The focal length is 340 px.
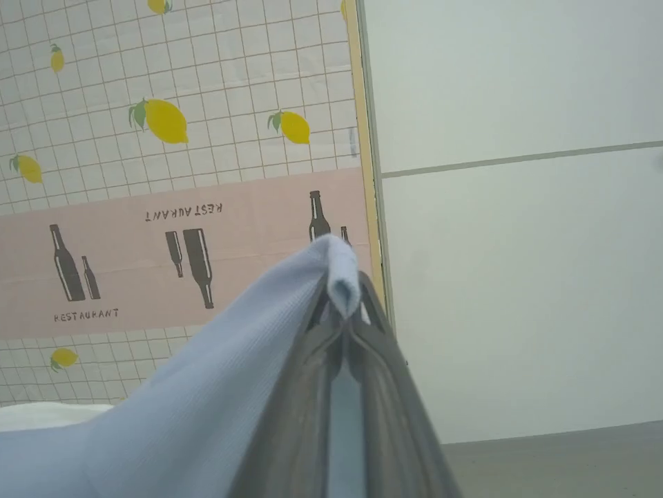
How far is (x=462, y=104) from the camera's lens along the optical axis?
78.9cm

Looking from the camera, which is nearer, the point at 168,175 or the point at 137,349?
the point at 168,175

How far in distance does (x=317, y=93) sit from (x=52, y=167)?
60.0cm

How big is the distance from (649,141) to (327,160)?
0.778 metres

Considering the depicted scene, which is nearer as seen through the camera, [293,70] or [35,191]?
[293,70]

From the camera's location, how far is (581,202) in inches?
32.70

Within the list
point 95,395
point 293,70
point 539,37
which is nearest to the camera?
point 293,70

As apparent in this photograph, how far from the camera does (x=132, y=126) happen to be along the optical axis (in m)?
0.714

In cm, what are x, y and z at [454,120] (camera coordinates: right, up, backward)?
(29.2, 30.5, -79.8)

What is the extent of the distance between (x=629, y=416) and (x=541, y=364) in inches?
13.14

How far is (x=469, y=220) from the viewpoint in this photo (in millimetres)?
856

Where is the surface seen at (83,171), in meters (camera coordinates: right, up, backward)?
(-0.535, 0.169, -0.734)

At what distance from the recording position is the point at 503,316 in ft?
2.980

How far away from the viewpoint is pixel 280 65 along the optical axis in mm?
683

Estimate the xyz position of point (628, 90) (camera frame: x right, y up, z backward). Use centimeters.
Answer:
(69.3, 36.9, -76.0)

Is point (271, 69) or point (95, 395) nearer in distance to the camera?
point (271, 69)

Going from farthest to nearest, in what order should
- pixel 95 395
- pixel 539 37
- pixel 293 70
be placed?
pixel 95 395 → pixel 539 37 → pixel 293 70

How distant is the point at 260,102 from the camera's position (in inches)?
27.46

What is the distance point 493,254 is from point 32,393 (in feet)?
4.036

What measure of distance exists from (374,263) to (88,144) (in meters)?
0.666

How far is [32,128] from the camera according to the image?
2.360 feet

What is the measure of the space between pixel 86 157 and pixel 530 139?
100.7cm

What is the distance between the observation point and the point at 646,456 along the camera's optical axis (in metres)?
0.928
